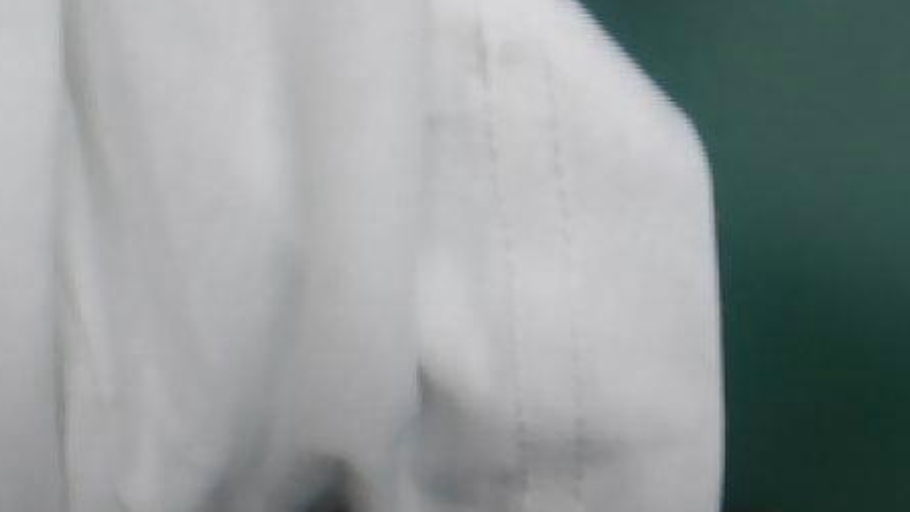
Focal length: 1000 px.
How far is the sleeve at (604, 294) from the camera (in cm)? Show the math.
Real size: about 3.2 cm
Opposite edges: (417, 272), (718, 308)
Apparent size = sqrt((718 - 417)^2 + (308 - 272)^2) = 303 px
Distance = focal length * real size / apparent size = 1000 * 3.2 / 303 = 10.6 cm
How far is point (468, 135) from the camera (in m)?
0.102
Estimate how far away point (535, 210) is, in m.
0.105
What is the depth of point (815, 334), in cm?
11.3
